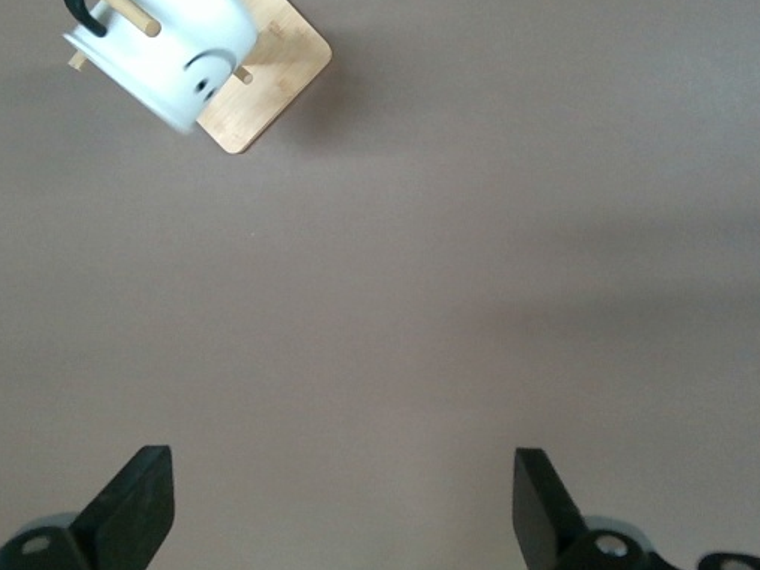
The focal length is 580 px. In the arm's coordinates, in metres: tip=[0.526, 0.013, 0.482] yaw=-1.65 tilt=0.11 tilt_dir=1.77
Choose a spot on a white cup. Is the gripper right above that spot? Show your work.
White cup: pixel (174, 69)
Spot straight below the gripper: (417, 263)
Offset right in the picture ≈ -0.133 m
Offset up in the picture ≈ 0.156 m
Picture right, in the arm's axes = (cos(yaw), sin(yaw)) = (cos(-1.65), sin(-1.65)) = (-0.079, -0.997)
Picture up, in the arm's axes = (-sin(yaw), cos(yaw)) = (0.997, -0.079)
Move = offset right * picture right + offset up * picture up = -0.133 * (-0.079, -0.997) + 0.156 * (0.997, -0.079) = (0.166, 0.120) m
New position = tip + move = (0.526, 0.013) + (0.166, 0.120) = (0.692, 0.133) m
Length of the move = sqrt(0.166^2 + 0.120^2) = 0.205 m
Lined up (within 0.02 m)? 0.205 >= 0.02, so no
